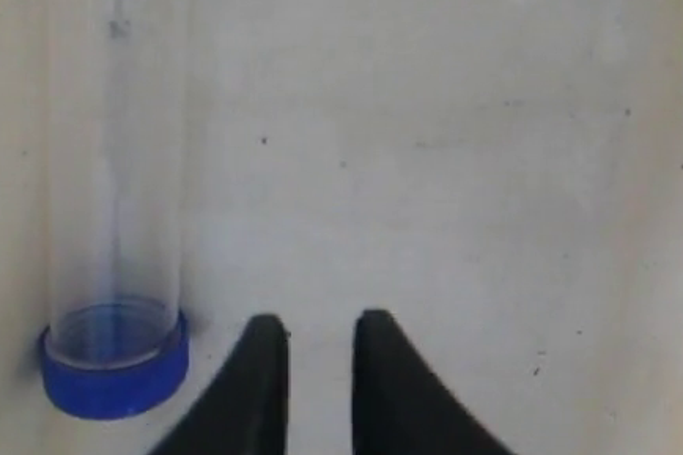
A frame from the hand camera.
Quick check: fingertips to the blue cap, along the approach axis, how far? -> 46 millimetres.
lateral/vertical alignment correction for the blue cap -> Left 53 millimetres and down 38 millimetres.
